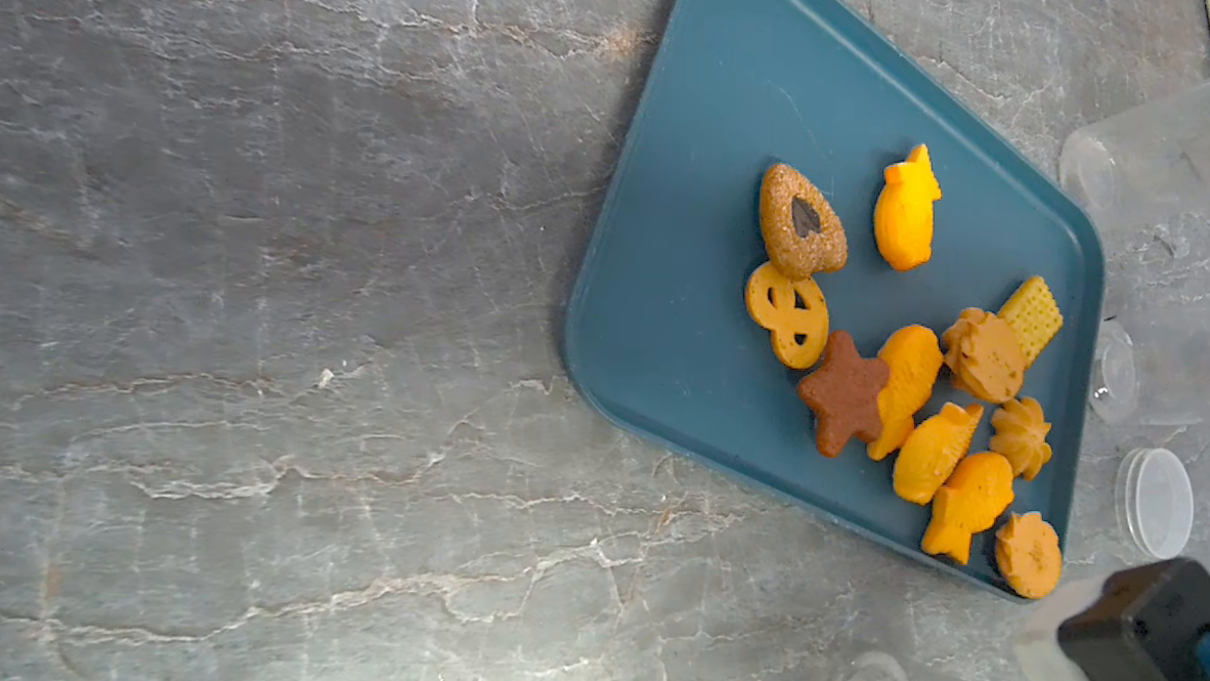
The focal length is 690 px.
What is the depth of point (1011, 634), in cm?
36.7
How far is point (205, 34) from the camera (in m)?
0.218
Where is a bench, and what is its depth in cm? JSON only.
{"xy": [84, 292], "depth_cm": 19.9}
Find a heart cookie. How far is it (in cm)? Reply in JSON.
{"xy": [801, 220], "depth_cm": 30.6}
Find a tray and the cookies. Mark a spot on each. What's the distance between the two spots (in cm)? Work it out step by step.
Tray: pixel (744, 108), depth: about 30.9 cm
Cookies: pixel (913, 384), depth: about 32.2 cm
Gap across the image: about 14.1 cm
Depth gap = 32.2 - 30.9 = 1.3 cm
Total distance = sqrt(gap across the image^2 + depth gap^2) = sqrt(14.1^2 + 1.3^2) = 14.2 cm
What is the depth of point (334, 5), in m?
0.236
